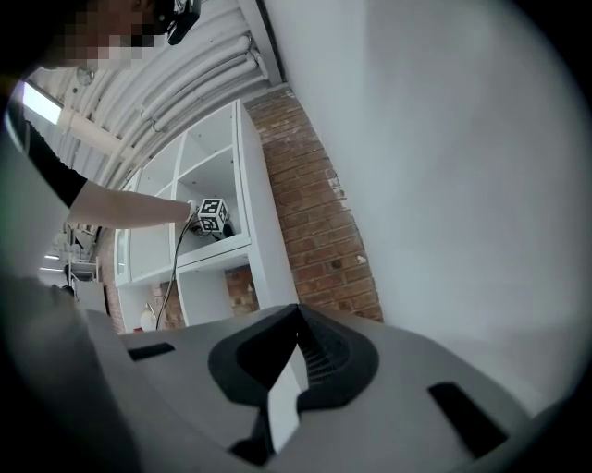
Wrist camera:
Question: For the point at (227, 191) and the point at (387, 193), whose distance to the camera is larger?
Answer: The point at (227, 191).

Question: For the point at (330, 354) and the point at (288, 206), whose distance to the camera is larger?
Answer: The point at (288, 206).

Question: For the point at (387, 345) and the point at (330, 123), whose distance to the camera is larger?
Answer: The point at (330, 123).

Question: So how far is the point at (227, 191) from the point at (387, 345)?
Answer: Around 69.4 cm.

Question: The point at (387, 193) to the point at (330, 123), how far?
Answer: Around 37.5 cm.

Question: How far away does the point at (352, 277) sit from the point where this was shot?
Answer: Around 53.3 cm.

